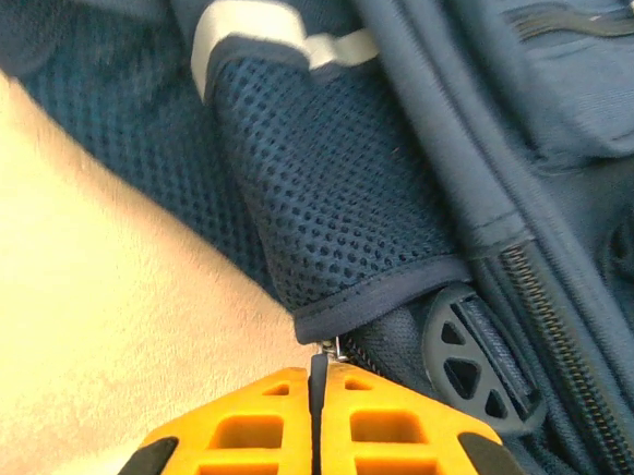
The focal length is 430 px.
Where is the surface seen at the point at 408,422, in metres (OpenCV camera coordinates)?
(0.015, 0.030, 0.070)

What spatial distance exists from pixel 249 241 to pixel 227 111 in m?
0.038

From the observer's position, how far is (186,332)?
0.128 metres

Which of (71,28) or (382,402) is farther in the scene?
(71,28)

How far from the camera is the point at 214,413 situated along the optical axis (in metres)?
0.071

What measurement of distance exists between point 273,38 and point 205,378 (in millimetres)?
96

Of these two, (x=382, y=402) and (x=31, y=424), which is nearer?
(x=382, y=402)

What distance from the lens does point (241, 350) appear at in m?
0.133

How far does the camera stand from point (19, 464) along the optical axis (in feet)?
0.353

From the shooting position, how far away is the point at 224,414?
0.233ft

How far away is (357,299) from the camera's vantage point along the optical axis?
0.091 m

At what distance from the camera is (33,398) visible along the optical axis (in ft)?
0.365

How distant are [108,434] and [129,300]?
0.037m

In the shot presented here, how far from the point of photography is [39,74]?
11.4 centimetres

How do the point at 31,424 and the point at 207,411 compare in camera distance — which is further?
the point at 31,424

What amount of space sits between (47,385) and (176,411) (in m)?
0.035

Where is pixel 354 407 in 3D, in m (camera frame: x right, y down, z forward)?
(0.006, 0.029, 0.072)
